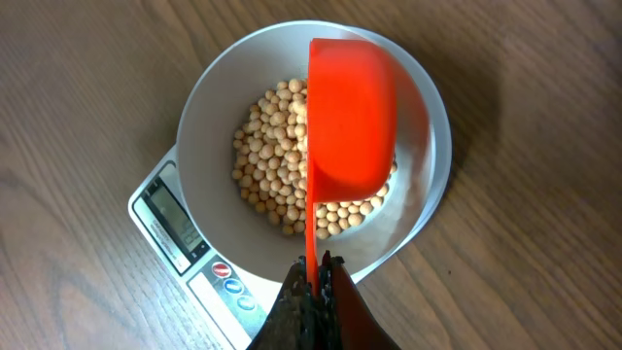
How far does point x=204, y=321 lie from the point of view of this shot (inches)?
9.6

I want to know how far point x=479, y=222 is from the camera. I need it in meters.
0.199

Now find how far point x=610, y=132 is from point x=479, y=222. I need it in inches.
3.5

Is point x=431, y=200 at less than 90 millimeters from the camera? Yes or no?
no

